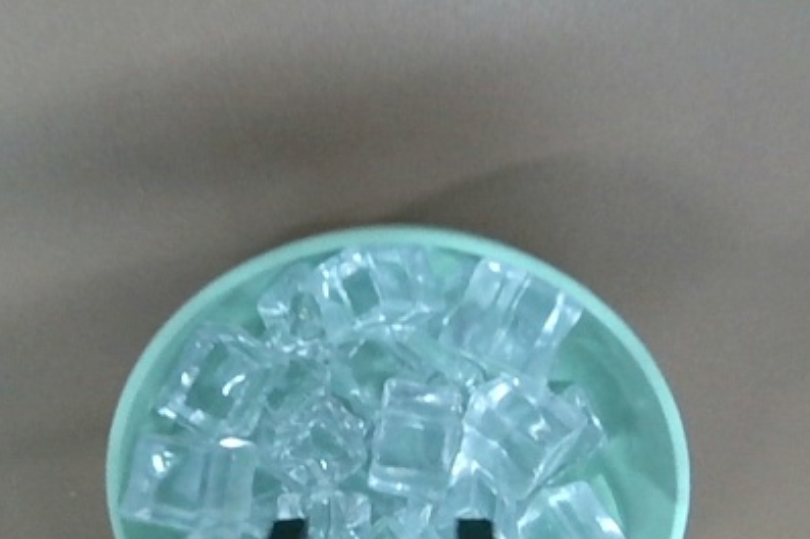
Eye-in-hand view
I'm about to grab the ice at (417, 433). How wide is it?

2.1 centimeters

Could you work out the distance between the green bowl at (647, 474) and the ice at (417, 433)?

5.6 centimeters

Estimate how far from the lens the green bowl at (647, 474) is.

18.6 centimeters

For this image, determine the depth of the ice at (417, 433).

19.6 centimeters

